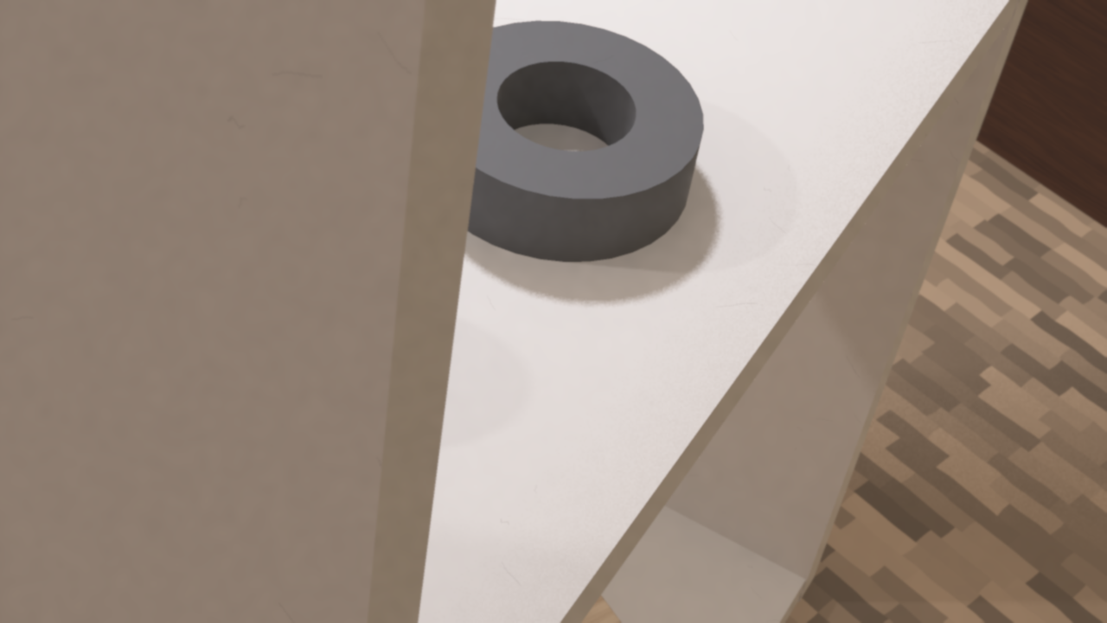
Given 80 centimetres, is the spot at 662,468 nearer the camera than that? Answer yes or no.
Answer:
yes
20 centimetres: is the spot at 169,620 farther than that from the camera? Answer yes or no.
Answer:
yes
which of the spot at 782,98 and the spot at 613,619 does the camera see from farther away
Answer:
the spot at 613,619
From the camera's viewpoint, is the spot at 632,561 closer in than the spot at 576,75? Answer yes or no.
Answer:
no
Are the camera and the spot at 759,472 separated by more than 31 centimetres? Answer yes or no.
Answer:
yes
